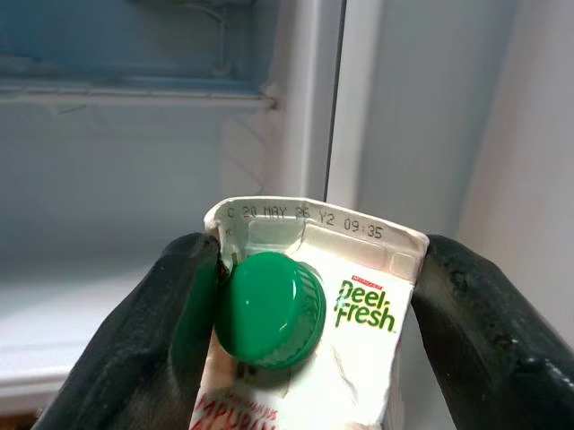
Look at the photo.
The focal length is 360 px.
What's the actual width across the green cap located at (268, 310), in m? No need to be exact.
~0.03 metres
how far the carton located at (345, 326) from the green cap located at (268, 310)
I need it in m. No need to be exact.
~0.02 metres
